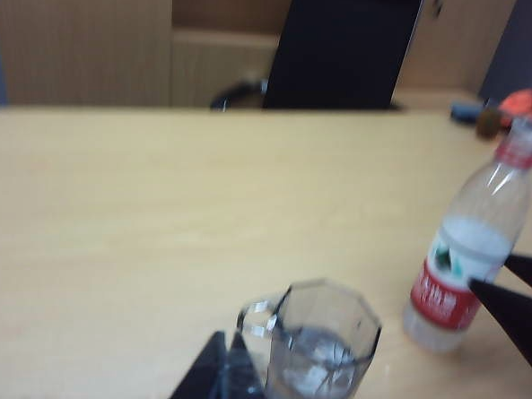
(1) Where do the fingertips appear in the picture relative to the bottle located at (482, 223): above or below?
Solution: Below
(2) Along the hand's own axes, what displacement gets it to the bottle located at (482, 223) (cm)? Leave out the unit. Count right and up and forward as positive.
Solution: (19.5, -12.5, 23.6)
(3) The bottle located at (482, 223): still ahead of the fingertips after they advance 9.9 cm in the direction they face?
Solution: Yes
